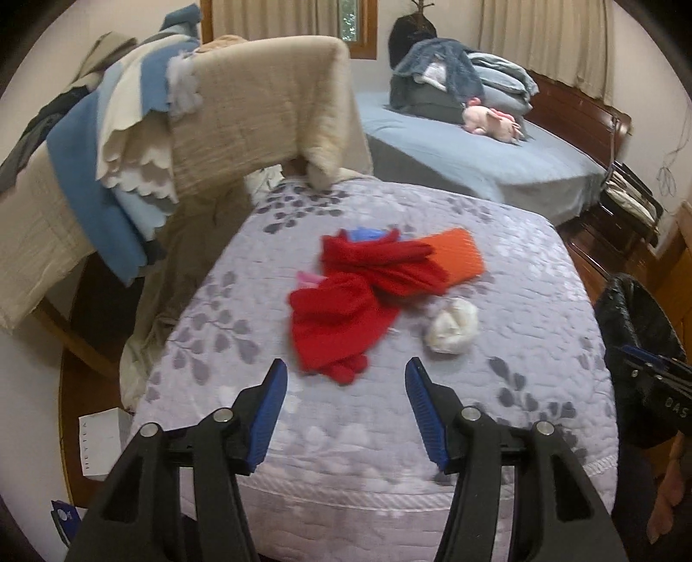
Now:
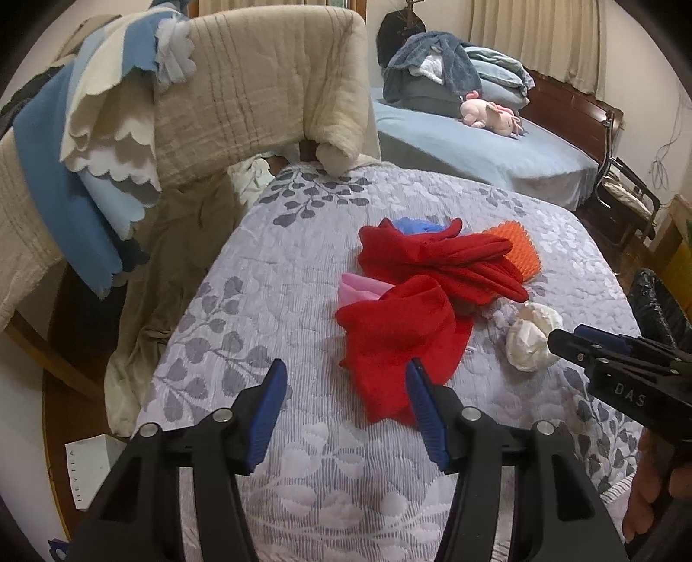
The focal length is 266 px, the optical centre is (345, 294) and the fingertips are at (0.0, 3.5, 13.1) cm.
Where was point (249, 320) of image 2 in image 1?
[237, 302]
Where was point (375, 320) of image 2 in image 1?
[308, 302]
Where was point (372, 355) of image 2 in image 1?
[306, 325]
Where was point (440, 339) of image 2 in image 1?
[363, 320]
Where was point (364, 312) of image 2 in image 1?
[300, 296]
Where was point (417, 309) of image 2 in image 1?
[339, 296]
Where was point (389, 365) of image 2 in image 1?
[316, 333]
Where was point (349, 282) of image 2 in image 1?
[302, 276]
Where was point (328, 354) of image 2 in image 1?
[287, 327]
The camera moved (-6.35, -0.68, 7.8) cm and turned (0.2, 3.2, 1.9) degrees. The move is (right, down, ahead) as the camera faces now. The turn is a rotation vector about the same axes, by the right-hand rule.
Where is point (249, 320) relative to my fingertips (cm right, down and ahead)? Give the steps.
Same point in image 1: (237, 302)
Lens distortion: too large to triangulate
Estimated depth ≈ 21.5 cm
Right of the camera ≈ -8.2 cm
Down from the camera ≈ 2.2 cm
Offset = (right, down, depth) − fingertips = (-8.2, 2.2, 21.5) − (0.0, 3.5, 13.1) = (-8.2, -1.3, 8.4) cm
Would closing now pinch that exact spot? no
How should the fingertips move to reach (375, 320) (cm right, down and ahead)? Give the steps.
Same point in image 1: (308, 302)
Lens distortion: small
Without the rotation = (308, 302) rotated by (-0.2, -3.2, -1.9) degrees = (293, 304)
Parallax in x = 293 − 375 = -82 px
Pixels from centre = 293 − 345 = -52 px
Depth = (focal length × move right − pixels from centre × move ahead) ÷ parallax = (266 × (-6.35) − (-52) × 7.8) ÷ (-82) = (-1689.1 − (-405.6)) ÷ (-82) = -1283.5 ÷ (-82) = 15.7 cm
Right of the camera = (x − centre x) × depth ÷ focal length = (375 − 345) × 15.7 ÷ 266 = 1.8 cm
Down from the camera = (y − centre y) × depth ÷ focal length = (320 − 294) × 15.7 ÷ 266 = 1.5 cm
Offset = (right, down, depth) − fingertips = (1.8, 1.5, 15.7) − (0.0, 3.5, 13.1) = (1.8, -2.0, 2.6) cm
Would closing now pinch that exact spot? no
